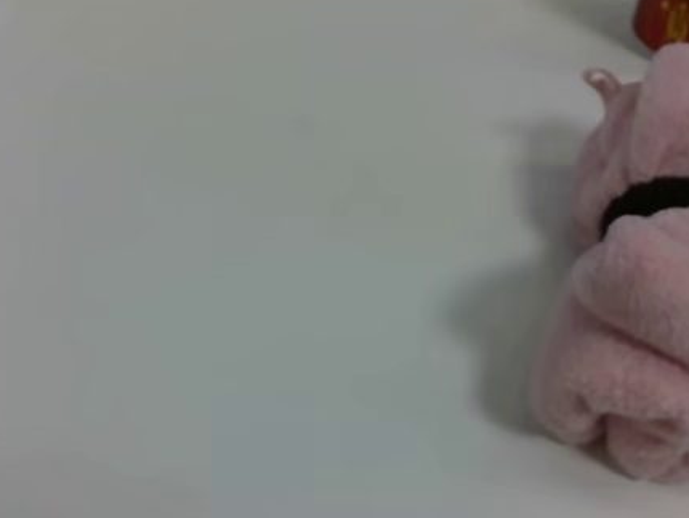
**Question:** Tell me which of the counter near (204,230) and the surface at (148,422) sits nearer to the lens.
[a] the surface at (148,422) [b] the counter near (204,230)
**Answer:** [a] the surface at (148,422)

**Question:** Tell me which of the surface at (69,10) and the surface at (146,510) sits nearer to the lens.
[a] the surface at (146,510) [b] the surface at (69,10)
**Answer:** [a] the surface at (146,510)

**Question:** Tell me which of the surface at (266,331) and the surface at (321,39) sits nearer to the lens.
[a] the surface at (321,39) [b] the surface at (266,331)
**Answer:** [b] the surface at (266,331)

